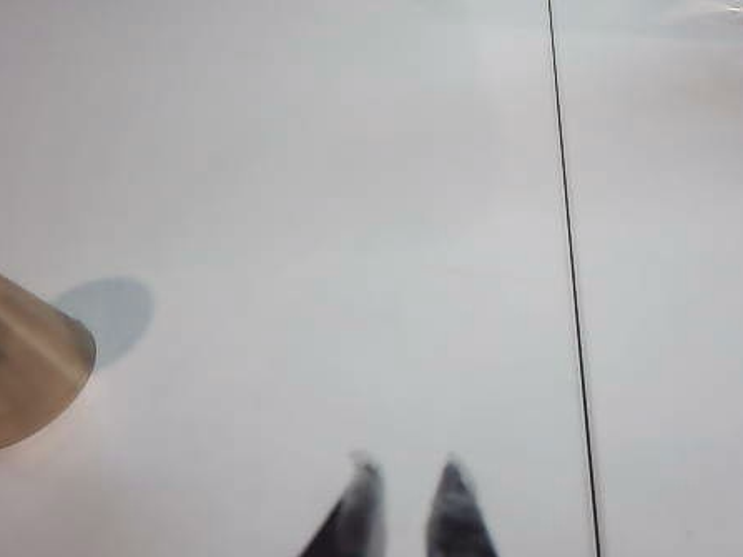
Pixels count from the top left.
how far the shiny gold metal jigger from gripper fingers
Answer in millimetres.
193 millimetres
